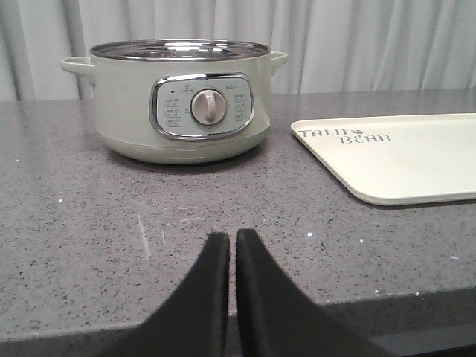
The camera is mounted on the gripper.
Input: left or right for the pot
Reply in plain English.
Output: Left.
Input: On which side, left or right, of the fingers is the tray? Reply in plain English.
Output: Easy: right.
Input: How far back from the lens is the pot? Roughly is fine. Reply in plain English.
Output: It's roughly 0.40 m from the lens.
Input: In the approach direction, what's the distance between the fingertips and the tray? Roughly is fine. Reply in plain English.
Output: Around 0.34 m forward.
